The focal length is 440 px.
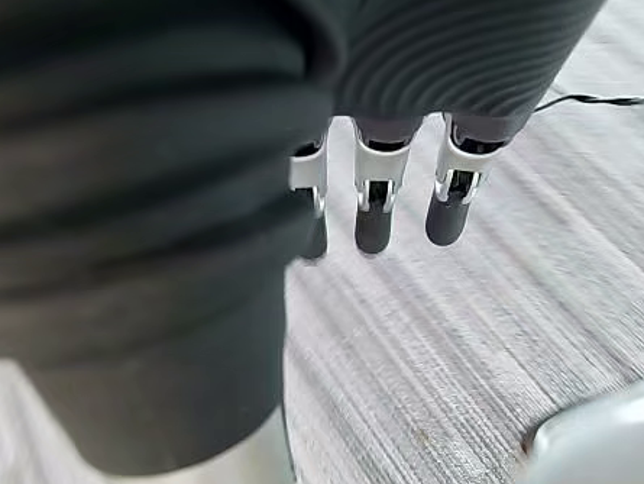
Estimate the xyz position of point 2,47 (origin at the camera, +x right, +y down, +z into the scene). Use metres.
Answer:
(-0.037, -0.022, 0.054)

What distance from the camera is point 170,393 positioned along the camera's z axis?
0.196 feet

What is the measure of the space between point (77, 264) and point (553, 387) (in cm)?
59.4

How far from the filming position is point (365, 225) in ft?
0.63

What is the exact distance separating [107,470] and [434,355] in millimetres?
565

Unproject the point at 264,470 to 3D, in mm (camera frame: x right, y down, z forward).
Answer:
(-9, 34, 63)

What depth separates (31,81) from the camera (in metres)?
0.06

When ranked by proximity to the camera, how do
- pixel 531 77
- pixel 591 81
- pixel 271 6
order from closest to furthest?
1. pixel 271 6
2. pixel 531 77
3. pixel 591 81

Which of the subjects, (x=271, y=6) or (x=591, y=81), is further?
(x=591, y=81)

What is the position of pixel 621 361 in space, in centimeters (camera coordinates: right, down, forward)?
(37.2, 14.8, 52.0)

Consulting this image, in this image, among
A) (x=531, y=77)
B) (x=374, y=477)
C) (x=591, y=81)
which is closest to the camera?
(x=531, y=77)

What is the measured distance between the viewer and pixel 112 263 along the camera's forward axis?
0.05m

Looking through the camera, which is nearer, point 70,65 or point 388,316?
point 70,65

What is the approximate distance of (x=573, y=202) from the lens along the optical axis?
633 millimetres

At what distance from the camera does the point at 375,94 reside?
0.09 meters

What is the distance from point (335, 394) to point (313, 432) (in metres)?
0.06

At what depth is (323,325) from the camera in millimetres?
646

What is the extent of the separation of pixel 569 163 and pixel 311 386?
50.8 cm

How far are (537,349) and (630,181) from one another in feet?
0.95

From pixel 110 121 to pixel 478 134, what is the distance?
0.11 m

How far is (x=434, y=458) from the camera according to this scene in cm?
51.8

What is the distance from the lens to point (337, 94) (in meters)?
0.07

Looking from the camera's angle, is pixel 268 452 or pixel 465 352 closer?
pixel 268 452
